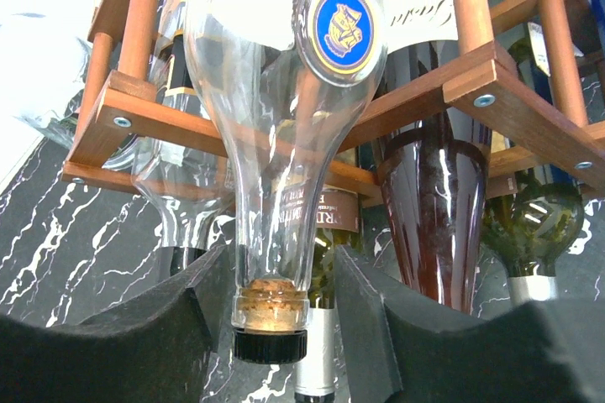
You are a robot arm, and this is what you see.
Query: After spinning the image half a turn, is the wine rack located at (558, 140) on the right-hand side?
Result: No
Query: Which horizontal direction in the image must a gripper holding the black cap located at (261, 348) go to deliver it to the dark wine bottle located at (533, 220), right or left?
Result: Right
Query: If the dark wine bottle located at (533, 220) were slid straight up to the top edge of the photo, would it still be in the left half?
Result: No
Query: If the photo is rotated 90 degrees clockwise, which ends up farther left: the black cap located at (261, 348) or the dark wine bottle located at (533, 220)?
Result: The black cap
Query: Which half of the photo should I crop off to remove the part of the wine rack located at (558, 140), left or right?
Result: Right
